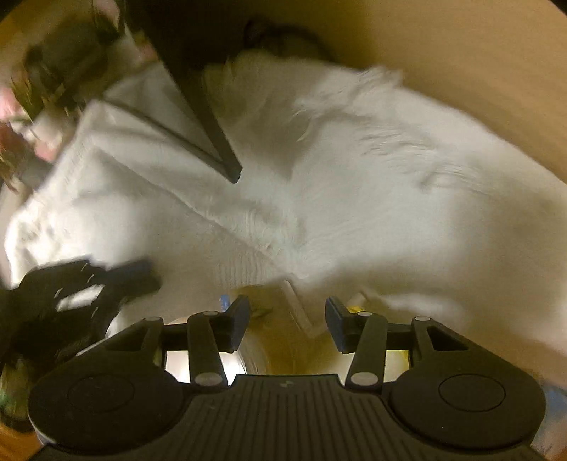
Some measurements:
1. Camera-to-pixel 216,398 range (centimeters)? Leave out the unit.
4.8
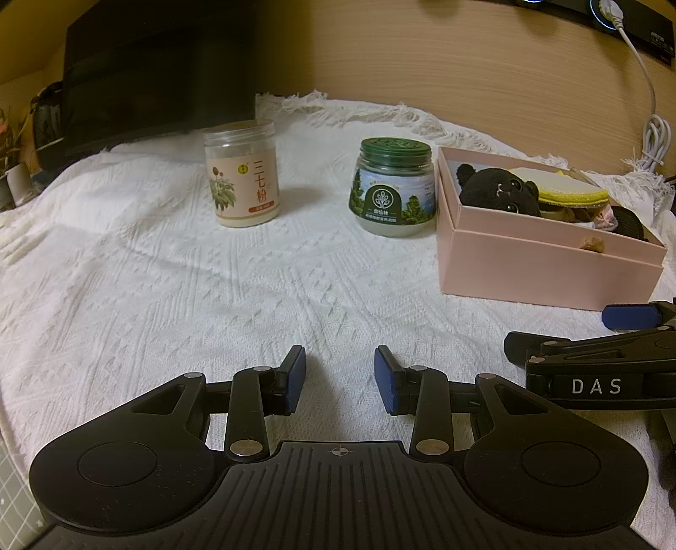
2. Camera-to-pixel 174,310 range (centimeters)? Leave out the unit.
22.0
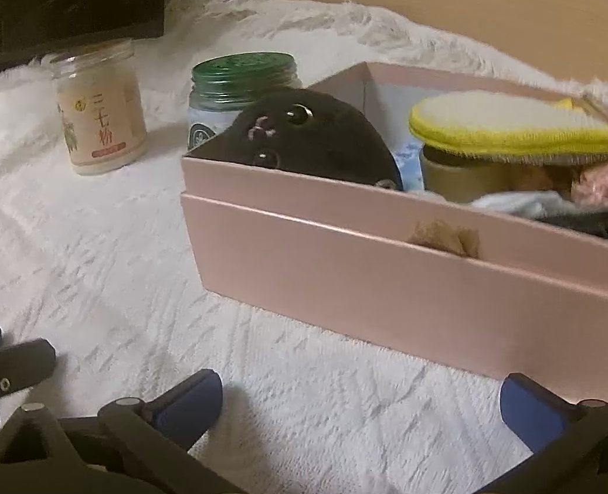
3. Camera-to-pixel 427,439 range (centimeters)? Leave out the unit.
11.6
